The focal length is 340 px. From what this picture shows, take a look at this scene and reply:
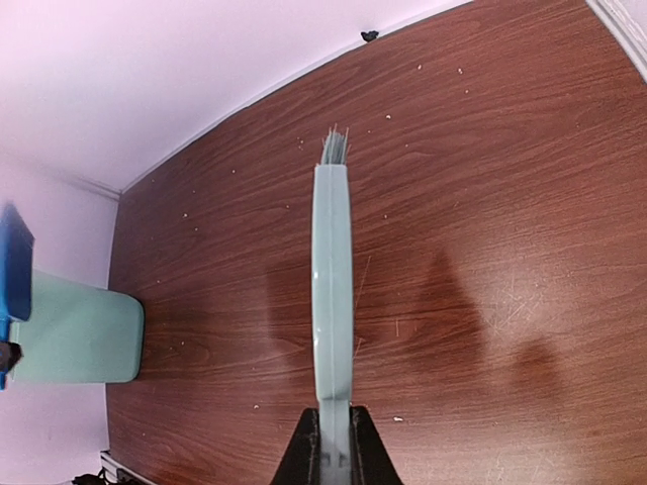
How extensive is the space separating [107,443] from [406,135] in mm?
959

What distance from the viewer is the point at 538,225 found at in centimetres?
29.2

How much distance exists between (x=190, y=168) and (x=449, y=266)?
1.772 feet

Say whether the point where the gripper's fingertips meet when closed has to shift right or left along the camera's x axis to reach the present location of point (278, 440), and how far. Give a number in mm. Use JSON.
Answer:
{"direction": "left", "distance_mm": 65}

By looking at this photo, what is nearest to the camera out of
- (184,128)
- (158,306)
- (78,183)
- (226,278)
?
(226,278)

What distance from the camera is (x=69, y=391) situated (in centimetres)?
60.2

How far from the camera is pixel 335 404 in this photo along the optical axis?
0.265 ft

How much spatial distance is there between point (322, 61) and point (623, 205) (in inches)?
19.02

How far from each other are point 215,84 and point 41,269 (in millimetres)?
630

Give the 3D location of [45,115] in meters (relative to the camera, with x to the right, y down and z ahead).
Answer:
(-0.620, -0.274, 0.539)

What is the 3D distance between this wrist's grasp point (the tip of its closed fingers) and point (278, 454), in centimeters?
36.6

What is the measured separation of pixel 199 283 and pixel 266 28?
0.429 meters

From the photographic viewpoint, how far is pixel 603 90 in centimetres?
27.2

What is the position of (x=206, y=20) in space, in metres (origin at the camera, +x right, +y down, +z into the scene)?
(-0.190, -0.343, 0.437)

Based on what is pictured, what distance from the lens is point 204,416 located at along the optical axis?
46.1 cm

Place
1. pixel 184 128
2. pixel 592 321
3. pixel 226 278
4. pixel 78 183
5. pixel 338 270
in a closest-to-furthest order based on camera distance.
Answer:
pixel 338 270 < pixel 592 321 < pixel 226 278 < pixel 184 128 < pixel 78 183

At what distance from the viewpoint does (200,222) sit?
57.6cm

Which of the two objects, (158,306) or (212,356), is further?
(158,306)

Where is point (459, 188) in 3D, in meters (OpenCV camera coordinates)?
(0.140, -0.055, 0.346)

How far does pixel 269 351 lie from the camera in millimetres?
426

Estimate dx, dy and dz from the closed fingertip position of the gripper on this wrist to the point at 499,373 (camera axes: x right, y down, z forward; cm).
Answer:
(15.9, 7.0, 18.6)

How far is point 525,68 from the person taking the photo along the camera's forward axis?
330 millimetres

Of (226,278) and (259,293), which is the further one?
(226,278)

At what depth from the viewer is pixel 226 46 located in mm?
494

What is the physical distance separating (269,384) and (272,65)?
0.512 m

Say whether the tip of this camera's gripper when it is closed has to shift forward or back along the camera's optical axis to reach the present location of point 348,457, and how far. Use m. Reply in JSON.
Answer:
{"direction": "back", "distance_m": 0.020}

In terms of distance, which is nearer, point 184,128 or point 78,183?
point 184,128
